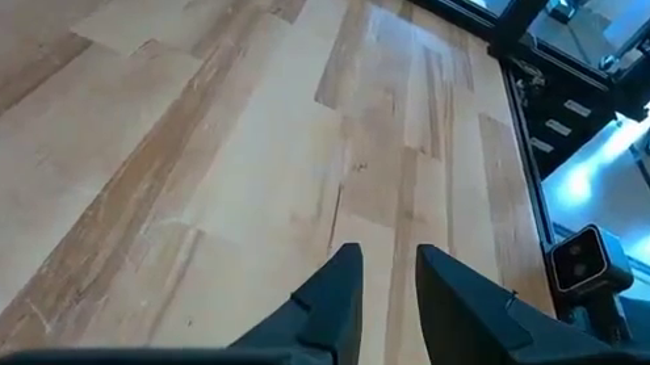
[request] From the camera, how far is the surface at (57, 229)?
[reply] 8.6 inches
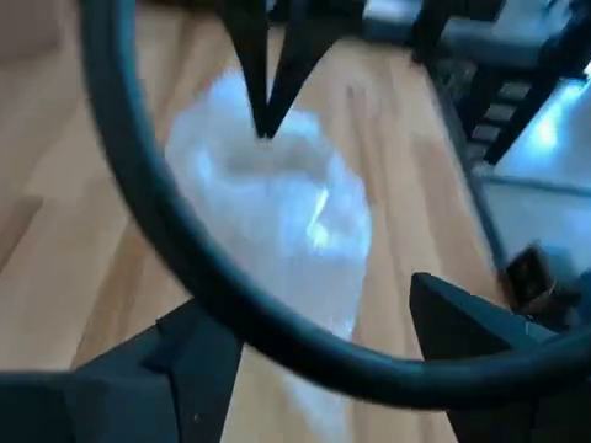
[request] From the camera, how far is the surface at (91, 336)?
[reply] 10.1 inches
